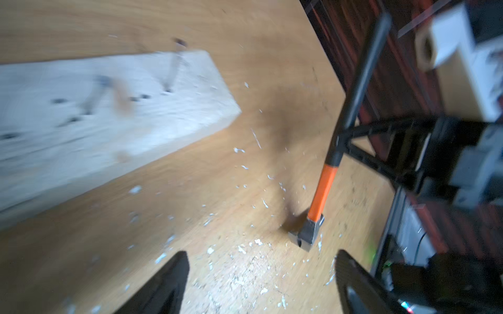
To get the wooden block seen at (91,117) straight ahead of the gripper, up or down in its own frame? It's up in the gripper's frame.
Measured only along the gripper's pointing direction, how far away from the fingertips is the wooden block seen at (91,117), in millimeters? 60 mm ahead.
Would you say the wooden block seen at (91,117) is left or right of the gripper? The answer is left.
